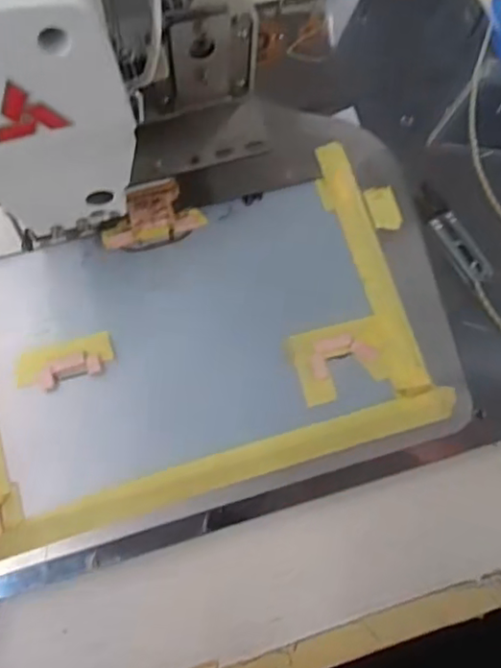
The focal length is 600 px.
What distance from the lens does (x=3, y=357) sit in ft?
1.499

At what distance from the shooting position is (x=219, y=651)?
0.420 meters

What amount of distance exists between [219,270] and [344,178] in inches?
5.41

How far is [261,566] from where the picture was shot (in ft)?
1.441

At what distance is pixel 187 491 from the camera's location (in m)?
0.433

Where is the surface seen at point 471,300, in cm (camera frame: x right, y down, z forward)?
(18.1, -2.7, 48.9)

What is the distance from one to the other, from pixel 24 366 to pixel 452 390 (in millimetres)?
330

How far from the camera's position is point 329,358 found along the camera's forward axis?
469 mm

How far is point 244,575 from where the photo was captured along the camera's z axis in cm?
43.6

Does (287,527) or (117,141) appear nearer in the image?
(117,141)

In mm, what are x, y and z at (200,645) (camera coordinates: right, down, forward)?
(-36, 223, 422)

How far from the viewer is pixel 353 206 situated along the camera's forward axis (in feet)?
1.680

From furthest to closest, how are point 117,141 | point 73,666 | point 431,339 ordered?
point 431,339 > point 73,666 > point 117,141

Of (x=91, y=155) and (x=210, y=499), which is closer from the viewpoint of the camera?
(x=91, y=155)

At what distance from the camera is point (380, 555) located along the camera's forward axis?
0.448 meters

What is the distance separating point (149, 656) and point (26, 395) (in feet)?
0.686

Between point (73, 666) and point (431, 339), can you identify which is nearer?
point (73, 666)

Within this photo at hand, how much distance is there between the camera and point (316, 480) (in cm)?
45.1

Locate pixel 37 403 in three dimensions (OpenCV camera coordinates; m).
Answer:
(-0.160, 0.052, 0.446)

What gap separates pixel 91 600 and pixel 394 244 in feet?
1.200

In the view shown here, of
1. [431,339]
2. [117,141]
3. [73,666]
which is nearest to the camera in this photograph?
[117,141]

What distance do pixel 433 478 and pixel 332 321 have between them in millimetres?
145
